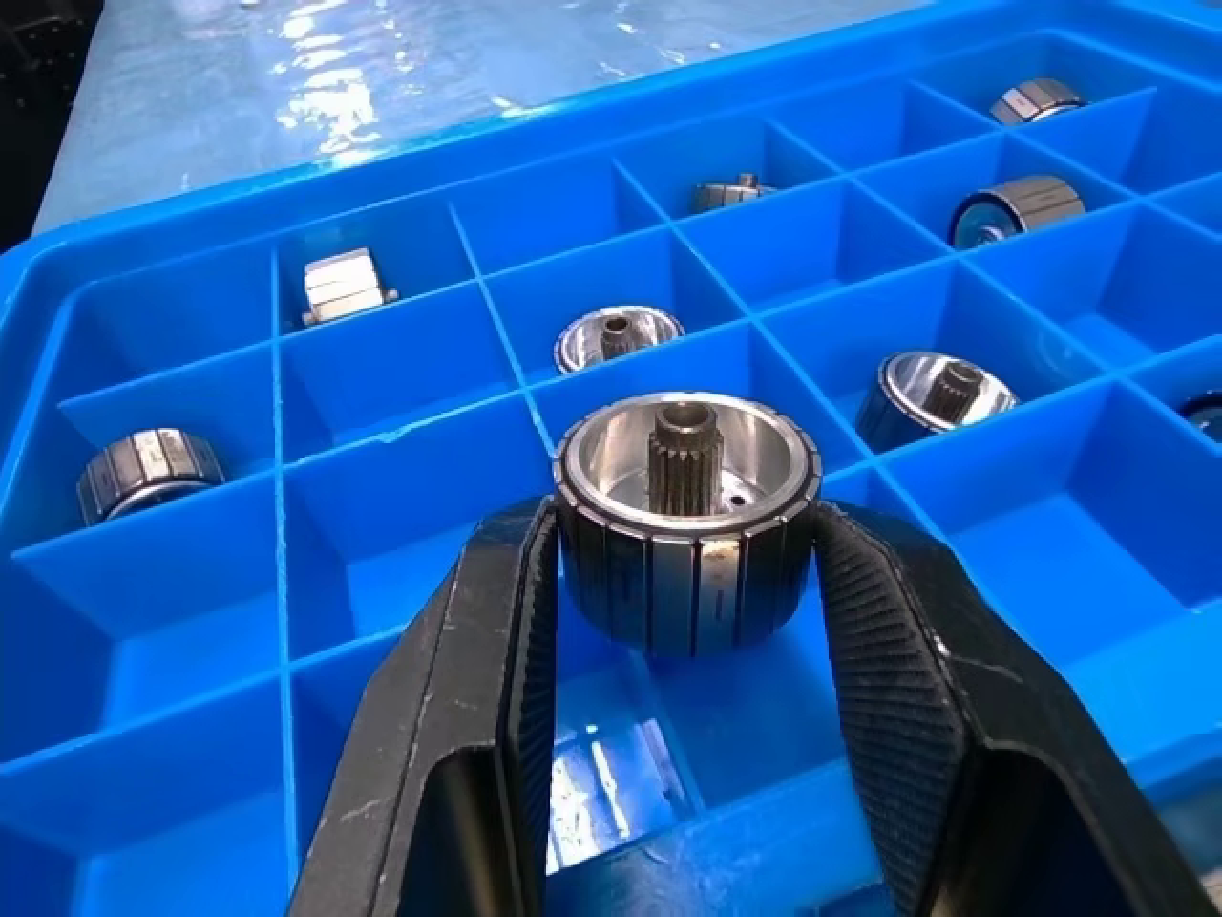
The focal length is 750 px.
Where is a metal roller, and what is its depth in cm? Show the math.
Pixel: (684, 501)
Edge pixels: (687, 394), (687, 656)
Apparent size = 656 − 394 = 262 px
Real size ≈ 3.4 cm
Depth = focal length × real size / apparent size = 750 × 3.4 / 262 = 9.7 cm
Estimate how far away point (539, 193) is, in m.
0.209
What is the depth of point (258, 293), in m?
0.199
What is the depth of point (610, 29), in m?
0.408
